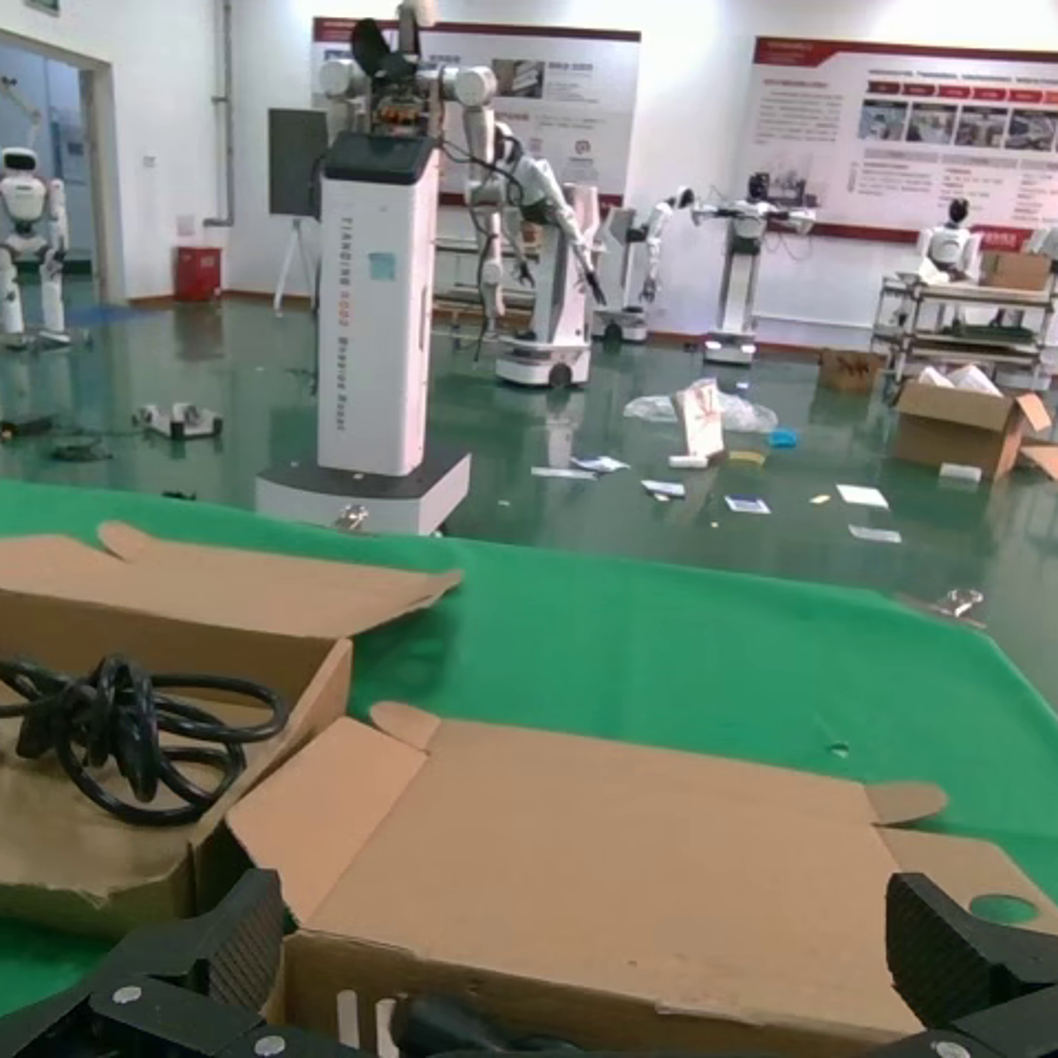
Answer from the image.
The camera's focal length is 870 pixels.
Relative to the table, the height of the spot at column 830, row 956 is 0.04m.
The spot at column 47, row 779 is 0.00m above the table.
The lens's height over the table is 0.28m.
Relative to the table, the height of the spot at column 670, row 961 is 0.04m.
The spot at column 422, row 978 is 0.05m above the table.
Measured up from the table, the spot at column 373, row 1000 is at 0.04m.
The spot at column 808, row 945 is 0.04m above the table.
